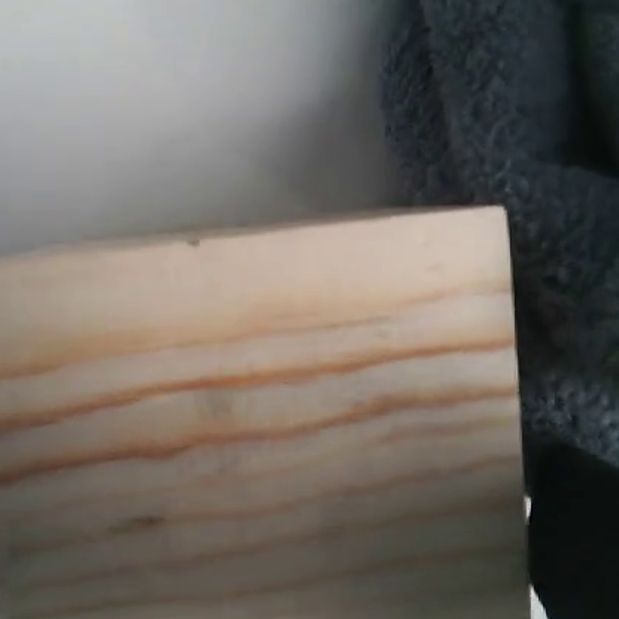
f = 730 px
Question: What left-right and up-down translation of the end effector aligns it with the bared wooden cube, leaving depth alone? No need to be exact. Write numbers in words.
Answer: right: zero centimetres and up: two centimetres

